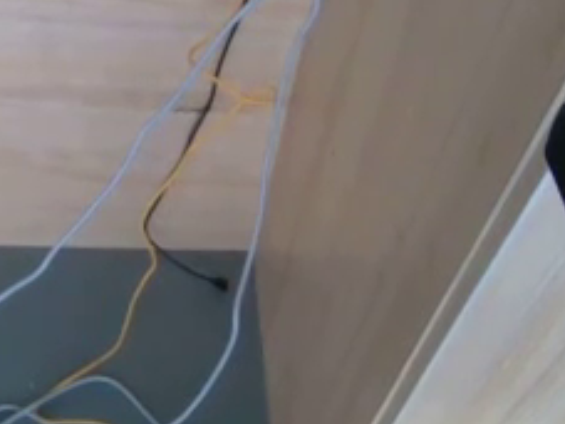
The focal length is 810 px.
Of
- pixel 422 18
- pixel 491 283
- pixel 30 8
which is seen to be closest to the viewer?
pixel 491 283

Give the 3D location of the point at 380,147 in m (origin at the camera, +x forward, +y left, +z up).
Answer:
(0.710, -0.079, 0.052)

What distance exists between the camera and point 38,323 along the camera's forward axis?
111.7 cm

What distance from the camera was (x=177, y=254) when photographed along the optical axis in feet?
3.978

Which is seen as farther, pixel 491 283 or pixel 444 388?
pixel 444 388

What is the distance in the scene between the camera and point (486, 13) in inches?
20.75

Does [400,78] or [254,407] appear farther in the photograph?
[254,407]

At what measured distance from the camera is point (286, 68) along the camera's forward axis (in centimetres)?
98.2

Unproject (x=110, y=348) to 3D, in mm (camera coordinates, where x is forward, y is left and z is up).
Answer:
(1115, 231, -184)

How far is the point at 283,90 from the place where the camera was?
1010 millimetres

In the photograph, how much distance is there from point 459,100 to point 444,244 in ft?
0.313

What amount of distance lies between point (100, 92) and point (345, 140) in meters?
0.349

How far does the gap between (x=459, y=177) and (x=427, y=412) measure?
195mm

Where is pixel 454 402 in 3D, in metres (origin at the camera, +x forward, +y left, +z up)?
(0.643, -0.122, -0.139)

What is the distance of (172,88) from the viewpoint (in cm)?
99.9

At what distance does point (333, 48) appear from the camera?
0.840m

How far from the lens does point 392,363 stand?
675 millimetres

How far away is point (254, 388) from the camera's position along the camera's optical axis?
112.5 centimetres

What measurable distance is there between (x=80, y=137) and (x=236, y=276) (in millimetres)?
311

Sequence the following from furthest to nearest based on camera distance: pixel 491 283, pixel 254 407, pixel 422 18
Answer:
pixel 254 407 → pixel 422 18 → pixel 491 283

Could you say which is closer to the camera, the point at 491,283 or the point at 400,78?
the point at 491,283

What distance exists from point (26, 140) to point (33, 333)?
262 mm

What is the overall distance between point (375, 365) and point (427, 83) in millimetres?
241
